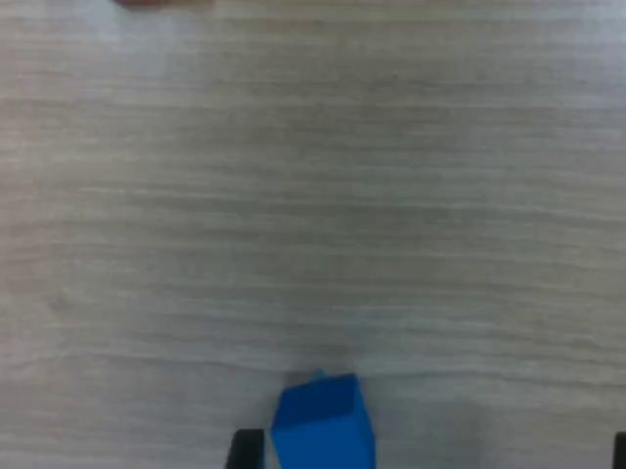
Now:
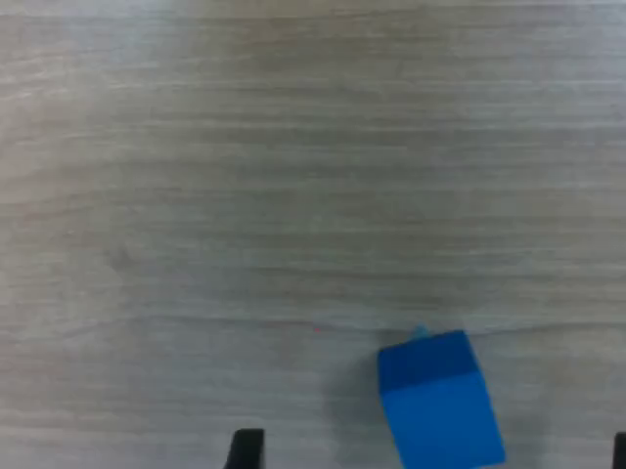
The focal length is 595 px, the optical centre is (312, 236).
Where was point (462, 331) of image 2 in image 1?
[353, 375]
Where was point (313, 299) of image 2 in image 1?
[228, 343]
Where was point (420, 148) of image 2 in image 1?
[319, 218]
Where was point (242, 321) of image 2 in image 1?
[166, 361]
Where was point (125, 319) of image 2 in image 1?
[63, 356]
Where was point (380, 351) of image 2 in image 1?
[283, 391]
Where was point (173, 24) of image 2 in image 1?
[110, 108]
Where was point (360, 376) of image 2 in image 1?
[268, 411]
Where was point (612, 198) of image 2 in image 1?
[478, 267]
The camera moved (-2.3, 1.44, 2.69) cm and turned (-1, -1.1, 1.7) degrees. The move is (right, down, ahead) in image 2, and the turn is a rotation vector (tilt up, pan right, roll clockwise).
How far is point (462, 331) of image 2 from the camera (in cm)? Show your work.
Same point in image 1: (353, 375)
Lens distortion: small
Without the rotation = (353, 375) rotated by (1, 1.1, -1.7) degrees = (368, 363)
Shift in x = 368 - 462 = -94 px
Pixels from centre = 368 - 312 = 56 px
Depth = (focal length * move right - pixels from centre * move ahead) / shift = (595 * (-2.3) - 56 * 2.69) / (-94) = (-1368.5 - 150.64) / (-94) = -1519.14 / (-94) = 16.2 cm
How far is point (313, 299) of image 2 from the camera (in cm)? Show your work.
Same point in image 1: (228, 343)
Lens distortion: small
Without the rotation = (228, 343) rotated by (1, 1.1, -1.7) degrees = (243, 334)
Shift in x = 243 - 313 = -70 px
Pixels from centre = 243 - 312 = -69 px
Depth = (focal length * move right - pixels from centre * move ahead) / shift = (595 * (-2.3) - (-69) * 2.69) / (-70) = (-1368.5 - (-185.61)) / (-70) = -1182.89 / (-70) = 16.9 cm
